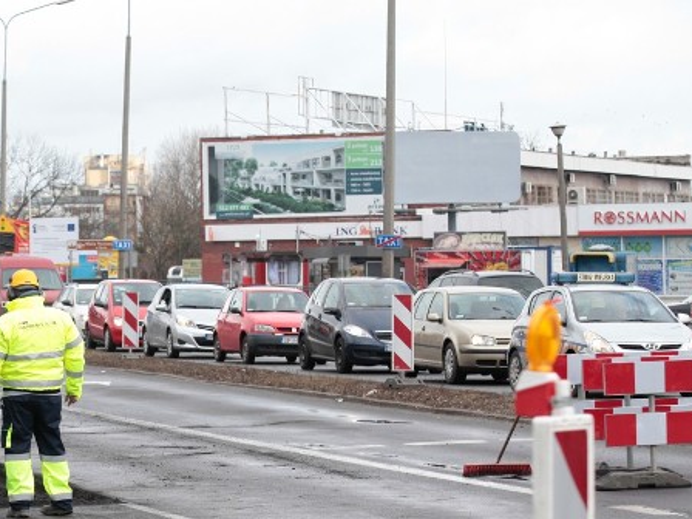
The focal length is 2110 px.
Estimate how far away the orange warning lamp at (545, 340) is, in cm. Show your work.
Opposite edges: (547, 299), (547, 372)
Physical size ≈ 19.8 cm
Size in pixels = 372 − 299 = 73 px
Depth = focal length × physical size ÷ size in pixels = 2110 × 19.8 ÷ 73 = 572.3 cm
